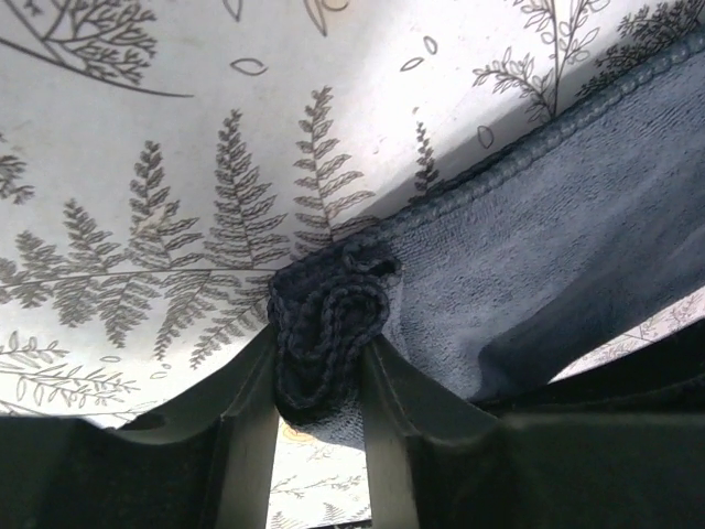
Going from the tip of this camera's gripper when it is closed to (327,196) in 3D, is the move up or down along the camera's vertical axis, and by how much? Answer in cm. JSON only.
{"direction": "up", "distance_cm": 3.8}

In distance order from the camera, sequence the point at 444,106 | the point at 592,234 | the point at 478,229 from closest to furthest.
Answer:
the point at 444,106, the point at 478,229, the point at 592,234

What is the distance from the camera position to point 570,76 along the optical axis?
5.00 inches

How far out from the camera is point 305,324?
12.8cm

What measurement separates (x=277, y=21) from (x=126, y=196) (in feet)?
0.155

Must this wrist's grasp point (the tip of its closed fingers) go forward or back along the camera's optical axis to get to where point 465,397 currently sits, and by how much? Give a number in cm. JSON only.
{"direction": "forward", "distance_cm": 4.5}

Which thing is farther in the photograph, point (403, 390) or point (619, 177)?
point (619, 177)

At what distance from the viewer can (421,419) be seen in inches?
2.96

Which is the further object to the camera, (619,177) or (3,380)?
(619,177)

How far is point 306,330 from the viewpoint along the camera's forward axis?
5.08 inches

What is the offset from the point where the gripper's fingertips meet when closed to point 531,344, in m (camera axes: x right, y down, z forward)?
(0.086, 0.013, 0.055)

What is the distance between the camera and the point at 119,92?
8.4 cm

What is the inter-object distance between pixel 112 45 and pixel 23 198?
0.117ft

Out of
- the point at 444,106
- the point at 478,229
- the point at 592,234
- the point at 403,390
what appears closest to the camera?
the point at 403,390

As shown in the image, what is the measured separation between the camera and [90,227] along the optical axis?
0.099m

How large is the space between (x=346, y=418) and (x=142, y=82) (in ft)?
0.336

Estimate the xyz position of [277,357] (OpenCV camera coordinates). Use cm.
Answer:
(-1.9, 2.4, 11.9)

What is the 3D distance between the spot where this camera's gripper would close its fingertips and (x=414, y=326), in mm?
32

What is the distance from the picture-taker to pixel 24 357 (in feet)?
0.378

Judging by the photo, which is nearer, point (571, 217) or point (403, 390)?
point (403, 390)

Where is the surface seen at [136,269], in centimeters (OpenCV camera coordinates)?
(-5.2, 0.1, 11.1)

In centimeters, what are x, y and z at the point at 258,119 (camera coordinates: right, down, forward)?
(-2.0, -3.1, 9.9)

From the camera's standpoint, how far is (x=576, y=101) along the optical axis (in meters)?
0.134

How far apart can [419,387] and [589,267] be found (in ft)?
0.388

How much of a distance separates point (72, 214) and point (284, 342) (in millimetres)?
60

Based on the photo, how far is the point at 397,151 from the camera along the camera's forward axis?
0.393 ft

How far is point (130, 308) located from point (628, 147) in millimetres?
148
